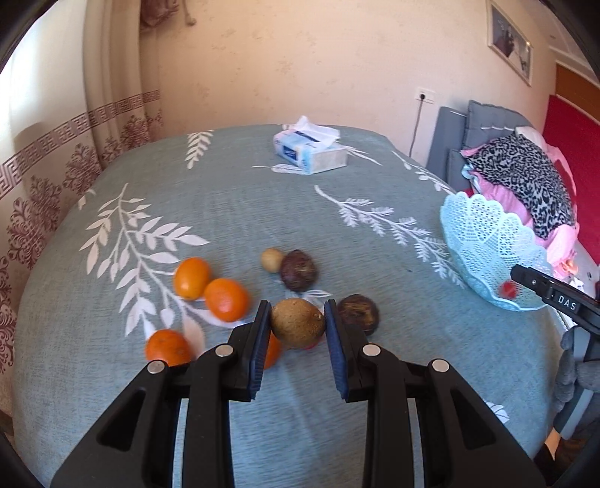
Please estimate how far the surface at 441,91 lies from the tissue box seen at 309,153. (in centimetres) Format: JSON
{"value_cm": 150.1}
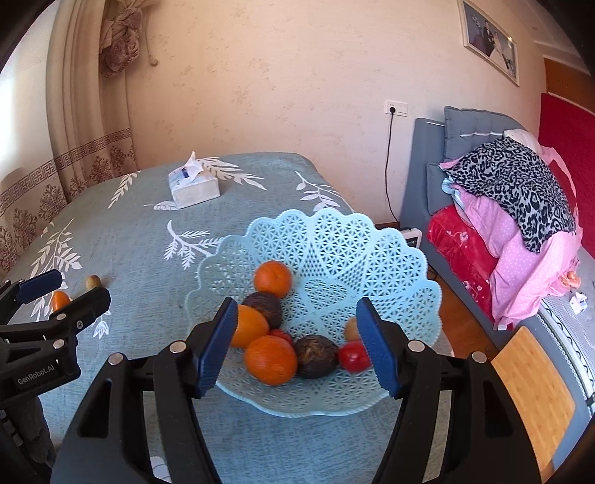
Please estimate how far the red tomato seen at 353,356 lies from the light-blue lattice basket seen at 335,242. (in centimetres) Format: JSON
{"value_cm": 13.9}
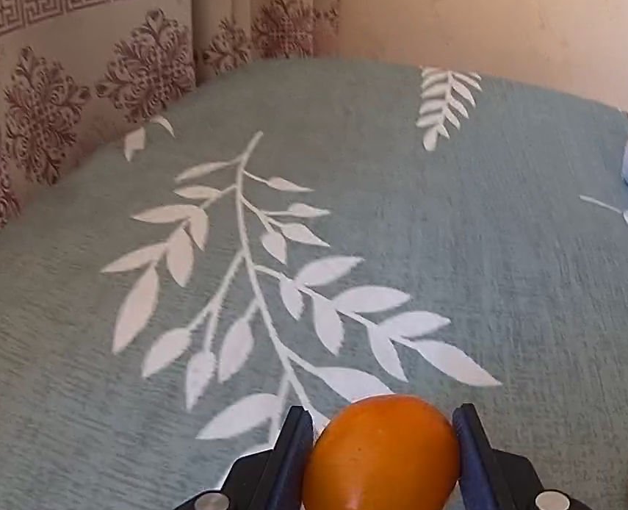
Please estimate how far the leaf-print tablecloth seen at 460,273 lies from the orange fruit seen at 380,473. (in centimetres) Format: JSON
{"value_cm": 16.5}
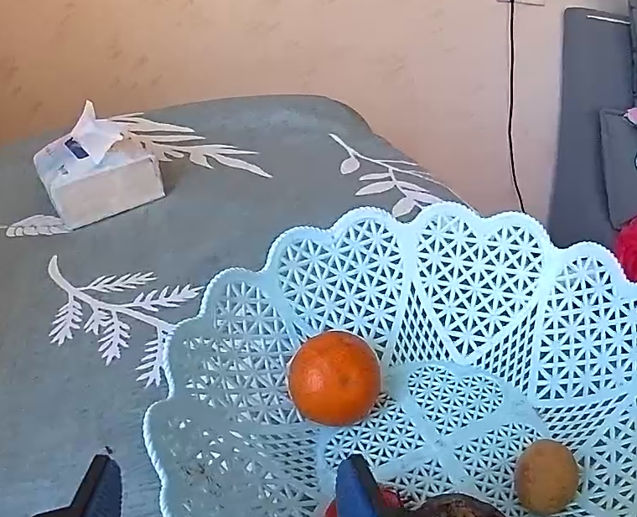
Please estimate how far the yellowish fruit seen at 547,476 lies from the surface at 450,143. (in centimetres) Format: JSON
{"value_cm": 133.0}
